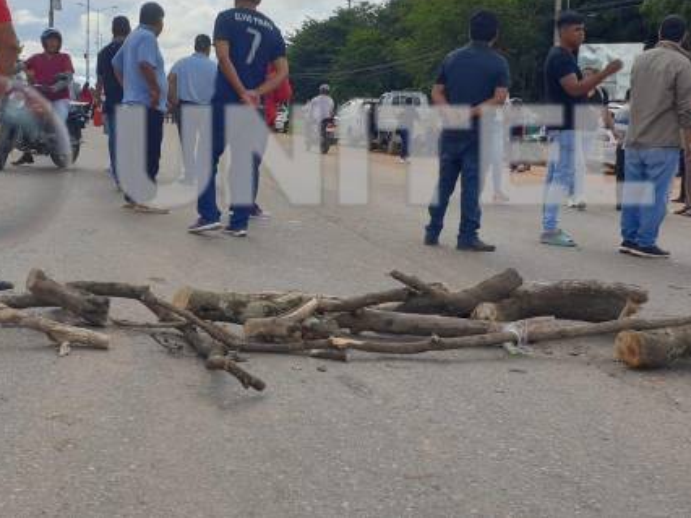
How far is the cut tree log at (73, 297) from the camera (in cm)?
388.0
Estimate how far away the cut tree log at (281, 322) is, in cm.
375.8
